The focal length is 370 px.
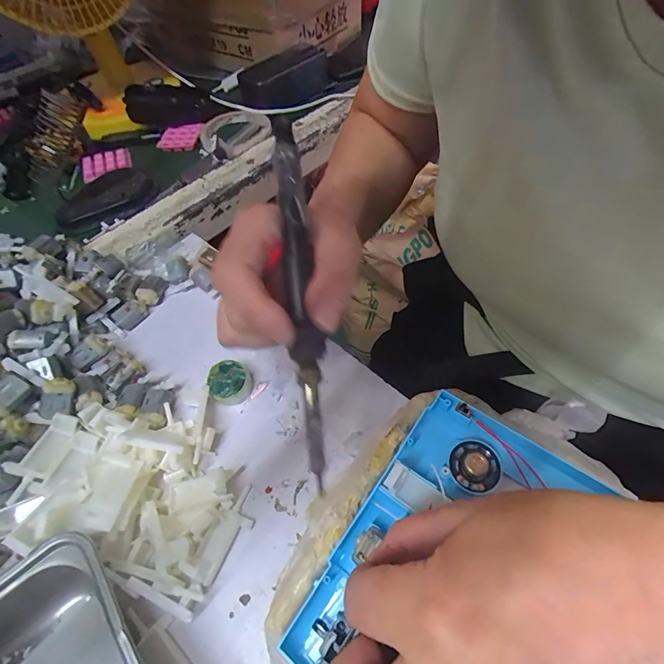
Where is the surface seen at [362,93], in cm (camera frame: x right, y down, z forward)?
(3.0, -23.3, 36.5)

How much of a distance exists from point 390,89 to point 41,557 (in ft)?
1.291

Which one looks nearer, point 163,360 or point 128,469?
point 128,469

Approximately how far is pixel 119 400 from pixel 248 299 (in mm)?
181

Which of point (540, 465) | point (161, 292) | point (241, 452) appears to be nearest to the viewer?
point (540, 465)

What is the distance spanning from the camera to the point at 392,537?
172 mm

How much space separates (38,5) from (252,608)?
62.3 cm

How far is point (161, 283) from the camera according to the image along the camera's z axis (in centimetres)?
35.5

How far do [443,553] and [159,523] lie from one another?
178 millimetres

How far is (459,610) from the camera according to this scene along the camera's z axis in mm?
110

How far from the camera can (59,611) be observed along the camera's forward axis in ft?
0.718

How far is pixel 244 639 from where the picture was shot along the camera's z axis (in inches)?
8.38

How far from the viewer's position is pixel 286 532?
0.242 meters

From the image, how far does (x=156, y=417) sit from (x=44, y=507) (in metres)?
0.079

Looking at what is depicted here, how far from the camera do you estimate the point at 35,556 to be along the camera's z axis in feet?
0.676

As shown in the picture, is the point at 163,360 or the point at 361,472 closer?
the point at 361,472

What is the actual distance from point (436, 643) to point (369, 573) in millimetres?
40

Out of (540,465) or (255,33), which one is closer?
(540,465)

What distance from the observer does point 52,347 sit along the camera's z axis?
0.282 meters

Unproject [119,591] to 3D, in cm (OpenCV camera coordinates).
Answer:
(-12.7, 15.5, 22.2)

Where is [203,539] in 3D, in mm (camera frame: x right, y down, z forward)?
(-82, 133, 238)

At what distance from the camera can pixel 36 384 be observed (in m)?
0.268

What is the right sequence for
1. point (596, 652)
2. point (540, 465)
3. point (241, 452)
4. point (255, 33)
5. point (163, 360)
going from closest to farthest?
point (596, 652) < point (540, 465) < point (241, 452) < point (163, 360) < point (255, 33)
